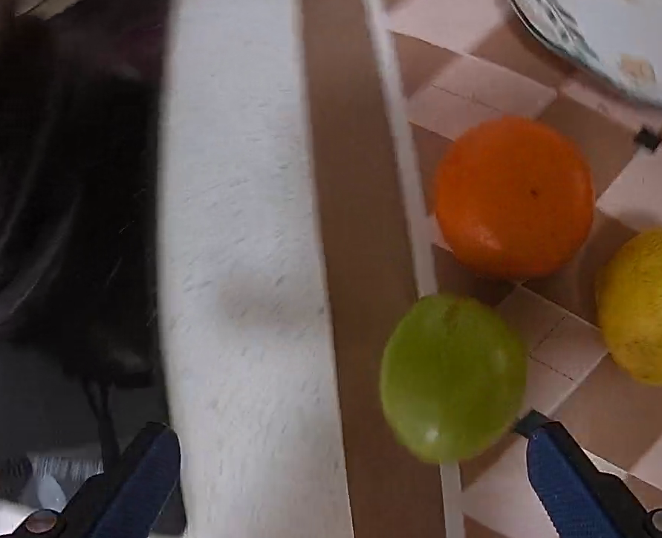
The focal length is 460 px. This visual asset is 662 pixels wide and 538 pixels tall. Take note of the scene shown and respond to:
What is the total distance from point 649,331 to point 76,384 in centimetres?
30.1

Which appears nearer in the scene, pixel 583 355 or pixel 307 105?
pixel 583 355

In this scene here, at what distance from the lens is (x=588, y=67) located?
18.5 cm

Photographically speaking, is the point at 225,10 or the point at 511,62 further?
the point at 225,10

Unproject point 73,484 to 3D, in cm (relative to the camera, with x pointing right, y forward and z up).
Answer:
(-17.0, 23.8, -13.7)

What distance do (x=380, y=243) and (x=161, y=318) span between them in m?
0.126

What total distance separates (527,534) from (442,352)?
0.109m

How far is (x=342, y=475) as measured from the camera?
198mm

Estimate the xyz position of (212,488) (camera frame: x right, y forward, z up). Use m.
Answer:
(-0.064, 0.216, -0.115)

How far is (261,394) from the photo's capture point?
216mm

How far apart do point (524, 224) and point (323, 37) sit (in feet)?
0.545

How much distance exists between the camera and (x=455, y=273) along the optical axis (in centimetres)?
20.0

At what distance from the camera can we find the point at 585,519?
2.70 inches

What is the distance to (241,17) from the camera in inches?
10.35

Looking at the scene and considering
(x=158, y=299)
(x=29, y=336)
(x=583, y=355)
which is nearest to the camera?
(x=583, y=355)

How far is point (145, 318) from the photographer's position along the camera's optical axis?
0.240 m

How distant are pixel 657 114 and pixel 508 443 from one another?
0.182 m

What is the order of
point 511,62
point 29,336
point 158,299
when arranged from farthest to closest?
point 29,336 → point 158,299 → point 511,62

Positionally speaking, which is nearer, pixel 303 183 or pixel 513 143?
pixel 513 143

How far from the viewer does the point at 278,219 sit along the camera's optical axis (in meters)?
0.229

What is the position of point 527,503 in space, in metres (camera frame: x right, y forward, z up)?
(0.088, 0.172, -0.105)

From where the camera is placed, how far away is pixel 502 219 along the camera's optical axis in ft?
0.497

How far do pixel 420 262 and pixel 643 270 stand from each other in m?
0.100
